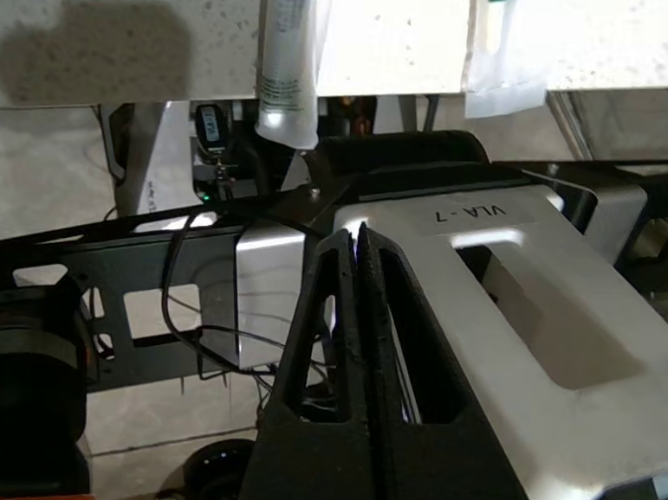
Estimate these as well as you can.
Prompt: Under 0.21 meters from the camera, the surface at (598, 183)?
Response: Nope.

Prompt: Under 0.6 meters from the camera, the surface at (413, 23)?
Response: Yep.

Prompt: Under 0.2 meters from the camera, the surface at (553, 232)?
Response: Nope.

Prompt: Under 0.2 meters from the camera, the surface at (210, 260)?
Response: Nope.

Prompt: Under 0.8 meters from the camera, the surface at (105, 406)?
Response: Nope.

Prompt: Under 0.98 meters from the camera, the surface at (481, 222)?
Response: Yep.

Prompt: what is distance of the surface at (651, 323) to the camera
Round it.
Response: 0.35 meters.

